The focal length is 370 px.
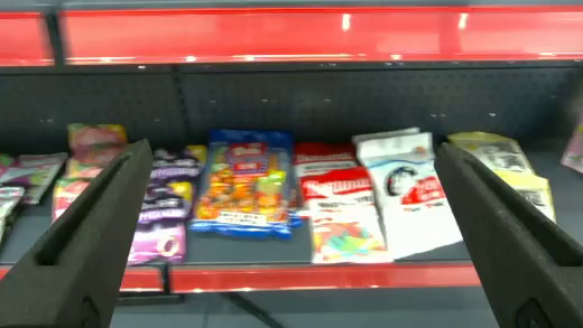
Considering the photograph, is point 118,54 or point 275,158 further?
point 275,158

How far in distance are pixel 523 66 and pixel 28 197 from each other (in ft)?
3.062

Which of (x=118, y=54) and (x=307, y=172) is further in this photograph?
(x=307, y=172)

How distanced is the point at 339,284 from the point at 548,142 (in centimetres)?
56.5

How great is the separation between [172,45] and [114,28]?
1.81 inches

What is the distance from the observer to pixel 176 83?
26.16 inches

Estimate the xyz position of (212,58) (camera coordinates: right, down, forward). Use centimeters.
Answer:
(-6.3, -8.3, 28.8)

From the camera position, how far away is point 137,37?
0.281 metres

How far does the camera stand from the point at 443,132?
2.600ft

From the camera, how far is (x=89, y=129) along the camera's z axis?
717mm

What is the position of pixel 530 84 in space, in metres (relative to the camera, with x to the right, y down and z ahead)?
(0.449, -0.149, 0.721)

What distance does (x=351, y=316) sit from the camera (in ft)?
3.031

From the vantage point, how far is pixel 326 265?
58.2cm

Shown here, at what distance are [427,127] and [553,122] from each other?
0.849 ft

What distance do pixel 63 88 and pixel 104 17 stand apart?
479 millimetres

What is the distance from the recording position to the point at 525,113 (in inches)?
30.29

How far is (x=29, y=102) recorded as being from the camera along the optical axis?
2.216 ft

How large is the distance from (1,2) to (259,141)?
48.2 centimetres

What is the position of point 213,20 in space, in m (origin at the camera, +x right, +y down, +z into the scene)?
(-0.060, -0.109, 0.279)

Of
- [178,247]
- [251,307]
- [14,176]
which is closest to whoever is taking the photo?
[178,247]

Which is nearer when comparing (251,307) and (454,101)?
(454,101)

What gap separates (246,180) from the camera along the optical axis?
2.140 ft

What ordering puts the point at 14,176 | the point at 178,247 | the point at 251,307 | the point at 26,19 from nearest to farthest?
the point at 26,19 < the point at 178,247 < the point at 14,176 < the point at 251,307
